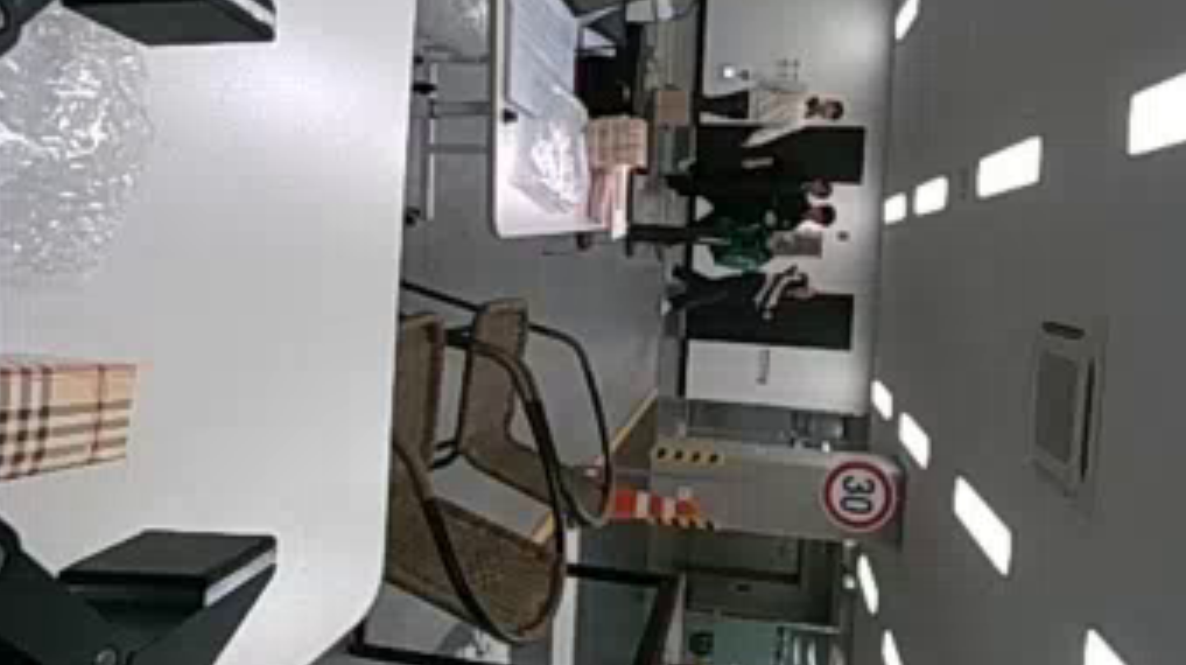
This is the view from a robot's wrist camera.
> Express, in the camera's frame, the shift needed to bring the round sign at <858, 491> to the location of the plaid box at <61, 400>: left/right, up/down, forward/back.
a. 158.5 cm right, 124.9 cm up, 444.7 cm back
b. 158.5 cm left, 124.9 cm down, 444.7 cm back
c. 158.5 cm right, 124.9 cm down, 444.7 cm back
d. 158.5 cm left, 124.9 cm up, 444.7 cm back
d. 158.5 cm left, 124.9 cm up, 444.7 cm back
> Can you tell me if the bubble wrap at <68, 85> is right or left of the round sign in this shot?
a. right
b. left
b. left
> On screen, must the round sign move down or up to reach the bubble wrap at <68, 85>?
a. down
b. up
b. up
> Can you confirm whether the round sign is narrower than 60 cm?
a. No
b. Yes
b. Yes
> Would a robot that picked up the bubble wrap at <68, 85> and carried it to the plaid box at <61, 400> need to move it farther from the camera or closer to the camera?
a. closer
b. farther
a. closer
